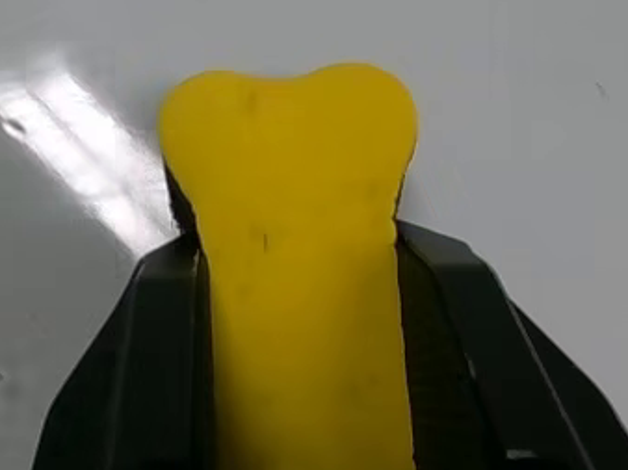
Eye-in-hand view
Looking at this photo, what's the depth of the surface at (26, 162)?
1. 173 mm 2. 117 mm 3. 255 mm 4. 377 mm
2

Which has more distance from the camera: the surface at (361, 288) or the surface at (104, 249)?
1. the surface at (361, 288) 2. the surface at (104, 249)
2

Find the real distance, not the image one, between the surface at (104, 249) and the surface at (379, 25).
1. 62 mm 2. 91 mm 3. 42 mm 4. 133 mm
1

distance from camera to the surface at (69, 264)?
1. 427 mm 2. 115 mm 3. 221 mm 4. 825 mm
2

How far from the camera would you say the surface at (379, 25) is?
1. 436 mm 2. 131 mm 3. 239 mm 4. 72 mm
2

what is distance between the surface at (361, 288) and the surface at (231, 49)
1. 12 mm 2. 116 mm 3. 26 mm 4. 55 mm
4

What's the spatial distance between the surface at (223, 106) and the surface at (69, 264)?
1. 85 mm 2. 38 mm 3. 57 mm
2

